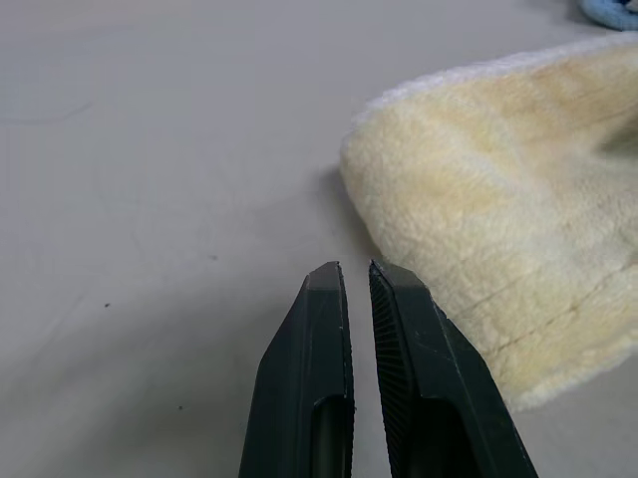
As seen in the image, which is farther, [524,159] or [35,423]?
[524,159]

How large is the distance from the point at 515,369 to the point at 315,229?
93 millimetres

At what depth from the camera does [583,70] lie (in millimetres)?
166

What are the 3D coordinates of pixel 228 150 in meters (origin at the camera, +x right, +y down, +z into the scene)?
(-0.049, -0.049, 0.214)

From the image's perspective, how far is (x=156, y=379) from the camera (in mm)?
124

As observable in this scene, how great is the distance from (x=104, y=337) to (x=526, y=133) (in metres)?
0.181

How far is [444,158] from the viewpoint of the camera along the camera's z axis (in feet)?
0.438

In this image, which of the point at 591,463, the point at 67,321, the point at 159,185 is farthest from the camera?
the point at 159,185

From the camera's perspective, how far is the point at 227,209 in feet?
0.596

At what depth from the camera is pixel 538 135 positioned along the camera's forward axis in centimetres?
16.3

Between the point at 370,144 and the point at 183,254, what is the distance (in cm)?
8.8

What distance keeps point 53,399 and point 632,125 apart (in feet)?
0.820

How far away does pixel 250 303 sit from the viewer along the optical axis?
0.145 metres

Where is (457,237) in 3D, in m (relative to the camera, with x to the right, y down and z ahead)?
(0.042, -0.001, 0.119)

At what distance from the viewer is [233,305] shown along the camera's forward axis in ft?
0.473

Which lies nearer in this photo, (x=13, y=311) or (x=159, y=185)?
(x=13, y=311)

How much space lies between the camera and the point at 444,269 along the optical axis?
115 mm

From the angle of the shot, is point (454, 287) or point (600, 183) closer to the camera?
point (454, 287)

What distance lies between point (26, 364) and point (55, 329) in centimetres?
1.4

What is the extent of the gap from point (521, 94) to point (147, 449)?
7.25 inches

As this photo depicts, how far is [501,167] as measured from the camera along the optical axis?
0.146m

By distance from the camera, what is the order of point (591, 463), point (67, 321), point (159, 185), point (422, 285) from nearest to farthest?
point (422, 285) < point (591, 463) < point (67, 321) < point (159, 185)

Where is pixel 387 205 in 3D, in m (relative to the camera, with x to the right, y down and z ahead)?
(0.023, -0.012, 0.131)
